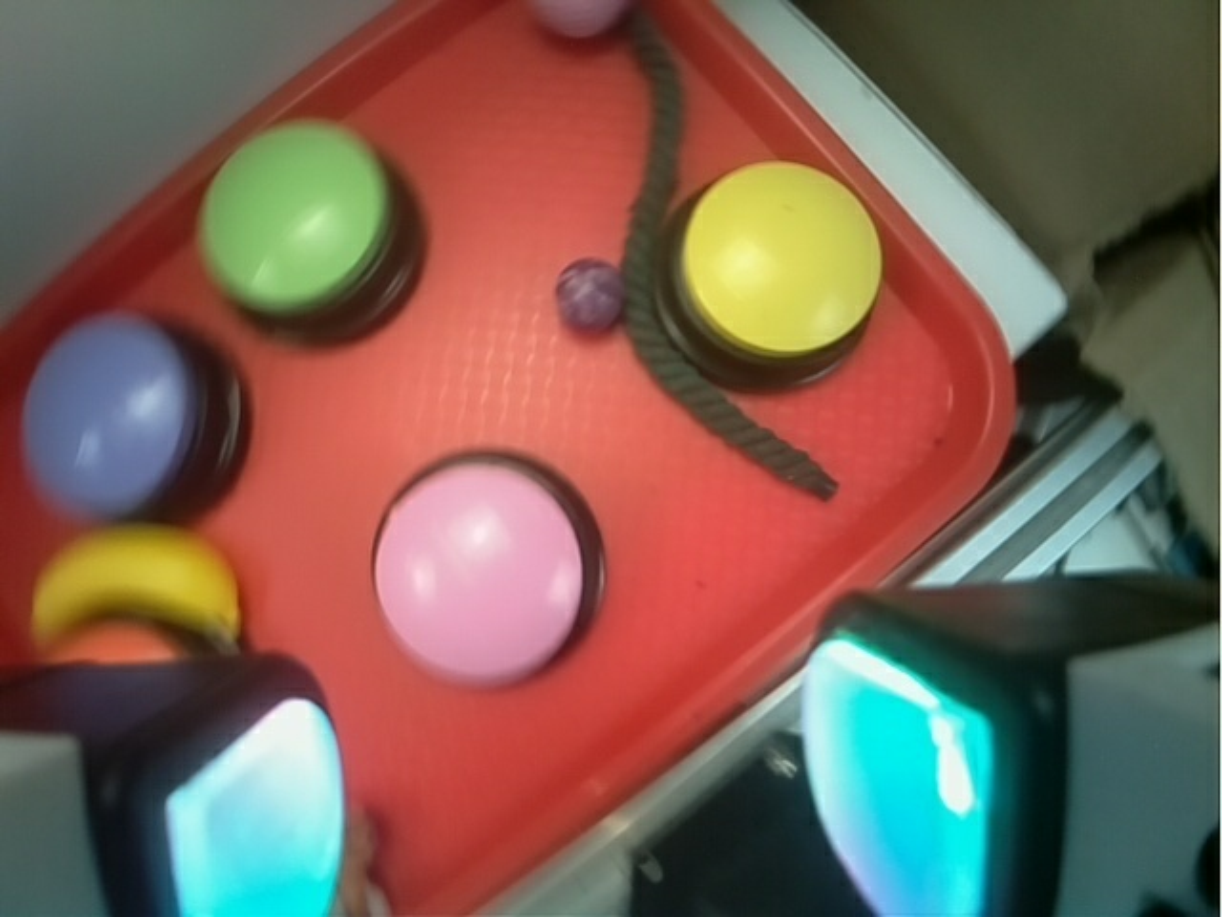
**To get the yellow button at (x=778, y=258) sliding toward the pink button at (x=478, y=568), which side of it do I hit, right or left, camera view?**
right

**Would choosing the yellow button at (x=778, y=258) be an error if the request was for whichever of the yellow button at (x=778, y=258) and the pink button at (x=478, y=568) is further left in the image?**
yes

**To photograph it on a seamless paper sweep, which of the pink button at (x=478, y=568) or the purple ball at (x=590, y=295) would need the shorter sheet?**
the purple ball

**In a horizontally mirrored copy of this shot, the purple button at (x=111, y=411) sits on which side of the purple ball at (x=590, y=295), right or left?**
right

